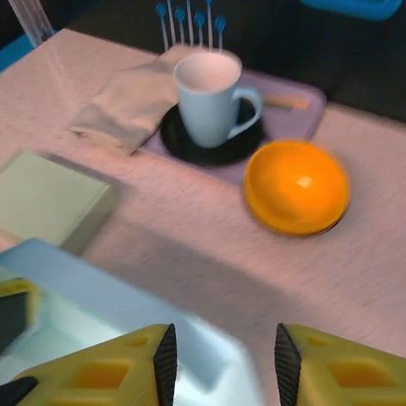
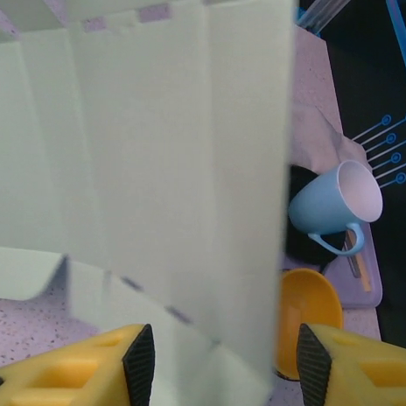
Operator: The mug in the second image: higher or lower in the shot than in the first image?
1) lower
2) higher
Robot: 1
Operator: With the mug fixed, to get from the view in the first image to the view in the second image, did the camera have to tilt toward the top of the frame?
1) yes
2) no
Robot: 1
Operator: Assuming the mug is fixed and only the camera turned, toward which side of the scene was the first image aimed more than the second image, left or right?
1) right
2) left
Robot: 1
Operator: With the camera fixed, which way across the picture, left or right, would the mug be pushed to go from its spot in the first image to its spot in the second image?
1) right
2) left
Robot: 1
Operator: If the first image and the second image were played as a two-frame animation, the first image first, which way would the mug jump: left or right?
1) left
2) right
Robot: 2
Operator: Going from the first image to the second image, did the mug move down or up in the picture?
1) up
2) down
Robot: 2
